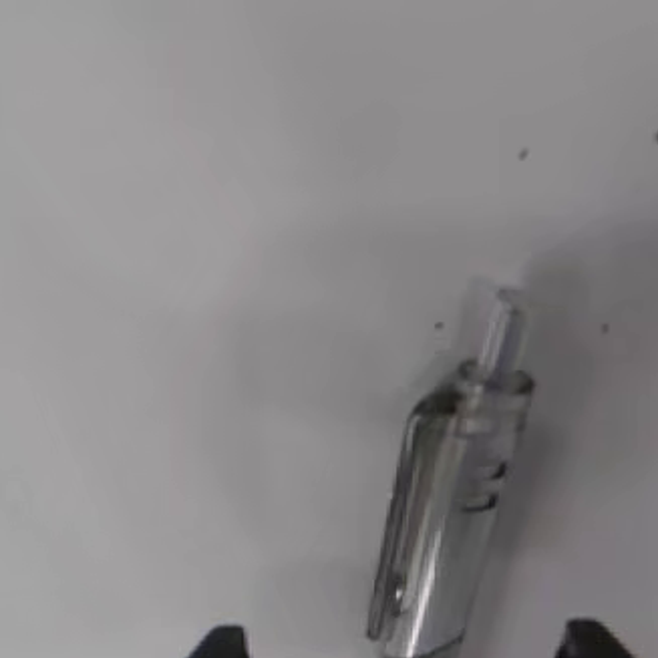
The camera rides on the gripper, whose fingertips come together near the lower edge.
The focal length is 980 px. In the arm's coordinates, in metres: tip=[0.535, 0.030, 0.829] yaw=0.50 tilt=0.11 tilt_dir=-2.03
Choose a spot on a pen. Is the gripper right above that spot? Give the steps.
Pen: pixel (463, 433)
Spot straight below the gripper: (410, 547)
Error right in the picture ≈ 0.007 m
Error up in the picture ≈ 0.018 m
Picture right, in the arm's axes = (cos(yaw), sin(yaw)) = (cos(0.50), sin(0.50)) = (0.878, 0.479)
Picture up, in the arm's axes = (-sin(yaw), cos(yaw)) = (-0.479, 0.878)
Move = error right × picture right + error up × picture up = 0.007 × (0.878, 0.479) + 0.018 × (-0.479, 0.878) = (-0.002, 0.019) m
Goal = tip + move = (0.535, 0.030) + (-0.002, 0.019) = (0.533, 0.049) m
Distance to move = √((-0.002)² + 0.019²) = 0.019 m
Lined up (within 0.02 m)? 0.019 < 0.02, so yes
